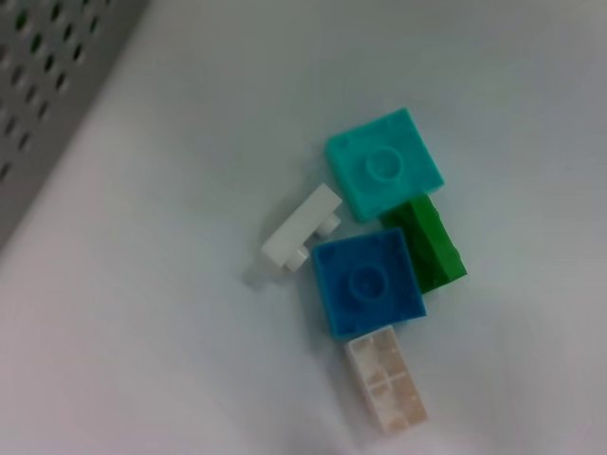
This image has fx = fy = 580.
From this photo, how wide is the blue block located at (370, 291) (centimetres)? Tell me briefly.
Answer:
3.2 cm, roughly.
I want to know how far the blue block located at (370, 291) is from the thin white block located at (313, 217). Answer in centimetres. Tell me briefly.
Answer:
Best guess: 3.2 cm.
distance from camera to the blue block located at (370, 291) (centimetres)? Tell me briefly.
Answer:
19.6 cm, roughly.
